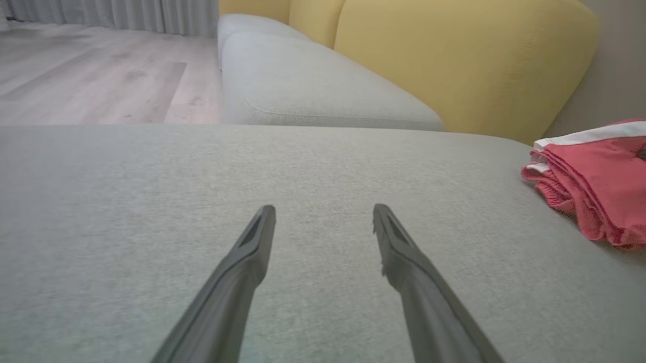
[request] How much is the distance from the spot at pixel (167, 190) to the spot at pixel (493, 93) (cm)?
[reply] They're about 74.0 cm apart.
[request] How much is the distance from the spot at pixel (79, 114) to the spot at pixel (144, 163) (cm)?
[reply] They're about 122.4 cm apart.
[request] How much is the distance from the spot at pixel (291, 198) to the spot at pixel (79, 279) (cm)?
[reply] They're about 13.9 cm apart.
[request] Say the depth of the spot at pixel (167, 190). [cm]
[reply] It's 19.3 cm away.
